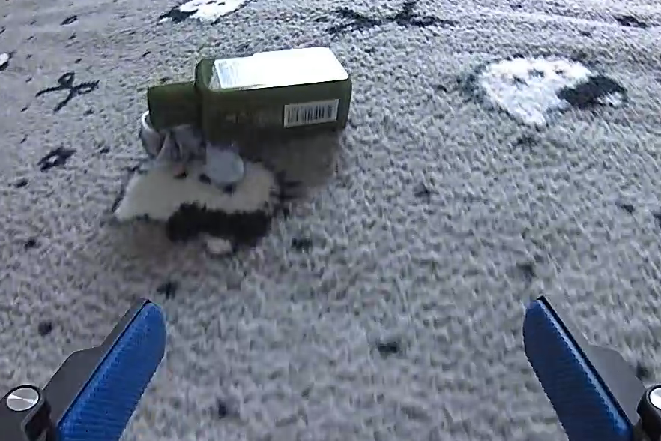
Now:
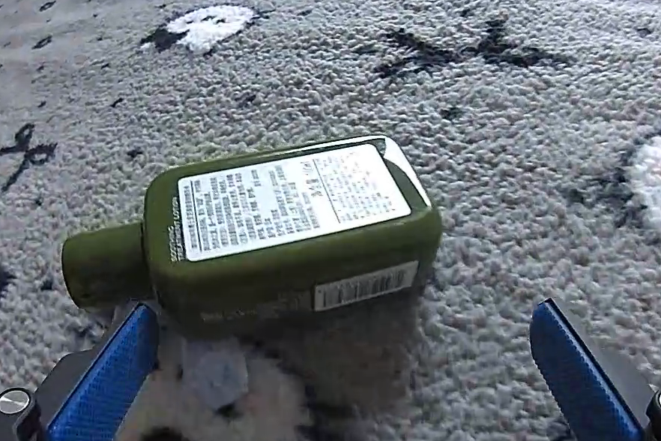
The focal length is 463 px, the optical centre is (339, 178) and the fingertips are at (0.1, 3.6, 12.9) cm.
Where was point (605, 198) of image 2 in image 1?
[460, 89]
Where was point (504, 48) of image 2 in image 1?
[412, 17]
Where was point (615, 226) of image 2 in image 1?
[464, 101]
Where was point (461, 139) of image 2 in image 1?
[374, 63]
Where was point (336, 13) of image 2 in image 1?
out of view
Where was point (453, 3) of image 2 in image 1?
out of view
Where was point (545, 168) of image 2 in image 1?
[423, 75]
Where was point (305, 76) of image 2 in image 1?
[281, 34]
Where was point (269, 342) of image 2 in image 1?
[256, 155]
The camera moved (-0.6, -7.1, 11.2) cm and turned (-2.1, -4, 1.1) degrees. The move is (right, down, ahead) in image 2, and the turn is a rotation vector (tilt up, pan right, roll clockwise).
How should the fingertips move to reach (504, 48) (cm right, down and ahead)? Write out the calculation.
Same point in image 1: (412, 17)
Lens distortion: too large to triangulate
Depth by eye: about 21.0 cm
Right of the camera: about 8.1 cm
Down from the camera: about -6.3 cm
Offset = (right, down, depth) - fingertips = (8.1, -6.3, 21.0) - (0.1, 3.6, 12.9) = (8.0, -9.9, 8.1) cm
If I closed now, would that point be between the fingertips? no
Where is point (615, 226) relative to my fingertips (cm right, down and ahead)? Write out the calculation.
Same point in image 1: (464, 101)
Lens distortion: too large to triangulate
Depth by eye: about 13.7 cm
Right of the camera: about 9.4 cm
Down from the camera: about 1.6 cm
Offset = (right, down, depth) - fingertips = (9.4, 1.6, 13.7) - (0.1, 3.6, 12.9) = (9.3, -2.0, 0.8) cm
If I closed now, would that point be between the fingertips? no
